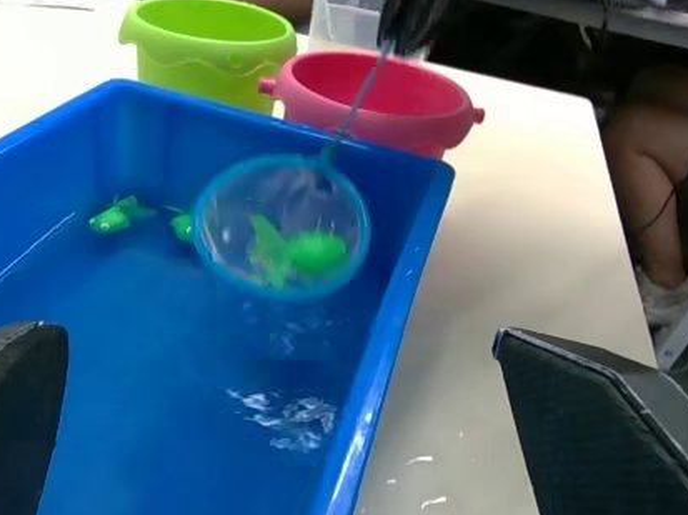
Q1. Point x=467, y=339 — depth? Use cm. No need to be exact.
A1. 32 cm.

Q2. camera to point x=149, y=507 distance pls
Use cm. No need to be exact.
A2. 20 cm.

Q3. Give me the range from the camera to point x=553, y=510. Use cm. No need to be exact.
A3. 8 cm.

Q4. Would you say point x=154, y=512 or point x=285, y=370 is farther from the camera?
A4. Point x=285, y=370.

